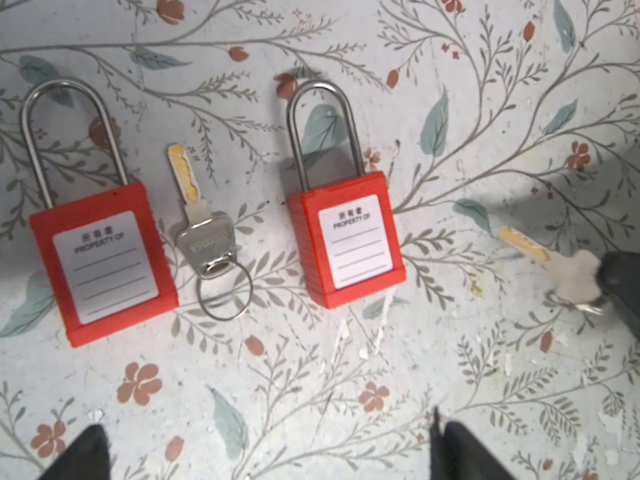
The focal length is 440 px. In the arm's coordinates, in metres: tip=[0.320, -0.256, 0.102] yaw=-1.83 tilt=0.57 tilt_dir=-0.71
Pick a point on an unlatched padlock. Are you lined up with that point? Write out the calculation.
Unlatched padlock: at (97, 236)
Spot straight below the gripper: (208, 341)
Gap right in the image ≈ -0.041 m
Gap up in the image ≈ 0.042 m
Image right, in the arm's axes = (cos(yaw), sin(yaw)) = (cos(-1.83), sin(-1.83)) = (-0.256, -0.967)
Image up, in the arm's axes = (-sin(yaw), cos(yaw)) = (0.967, -0.256)
Move = gap right * image right + gap up * image up = -0.041 * (-0.256, -0.967) + 0.042 * (0.967, -0.256) = (0.051, 0.029) m
Goal = tip + move = (0.320, -0.256) + (0.051, 0.029) = (0.371, -0.227) m
Length of the move = sqrt(0.051^2 + 0.029^2) = 0.059 m
Lined up (within 0.02 m)? 0.059 >= 0.02, so no
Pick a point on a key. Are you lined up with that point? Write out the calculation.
Key: at (208, 238)
Spot straight below the gripper: (208, 341)
Gap right in the image ≈ 0.000 m
Gap up in the image ≈ 0.039 m
Image right, in the arm's axes = (cos(yaw), sin(yaw)) = (cos(-1.83), sin(-1.83)) = (-0.256, -0.967)
Image up, in the arm's axes = (-sin(yaw), cos(yaw)) = (0.967, -0.256)
Move = gap right * image right + gap up * image up = 0.000 * (-0.256, -0.967) + 0.039 * (0.967, -0.256) = (0.038, -0.010) m
Goal = tip + move = (0.320, -0.256) + (0.038, -0.010) = (0.358, -0.266) m
Length of the move = sqrt(0.038^2 + (-0.010)^2) = 0.039 m
Lined up (within 0.02 m)? 0.039 >= 0.02, so no
